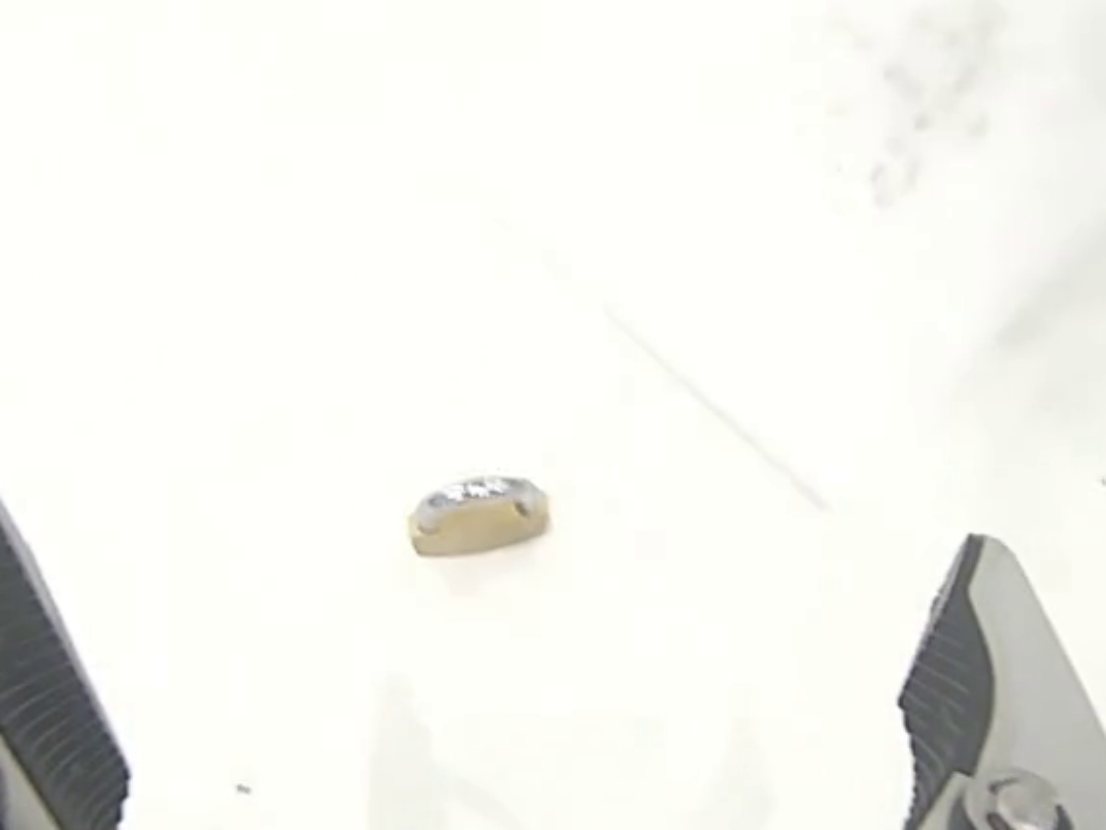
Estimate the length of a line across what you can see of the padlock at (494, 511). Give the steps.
Actual span ~ 4.6 cm
Edge pixels: (406, 529), (548, 501)
Span in the image = sqrt((548 - 406)**2 + (529 - 501)**2) = 145 px
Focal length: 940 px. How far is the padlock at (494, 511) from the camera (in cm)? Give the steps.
Depth = focal length * actual span / span in the image = 940 * 4.6 / 145 = 29.8 cm
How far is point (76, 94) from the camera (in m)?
0.360
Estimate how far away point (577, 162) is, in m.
0.353
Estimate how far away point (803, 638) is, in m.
0.315
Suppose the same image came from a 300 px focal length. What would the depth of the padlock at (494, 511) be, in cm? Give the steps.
Depth = focal length * actual span / span in the image = 300 * 4.6 / 145 = 9.5 cm
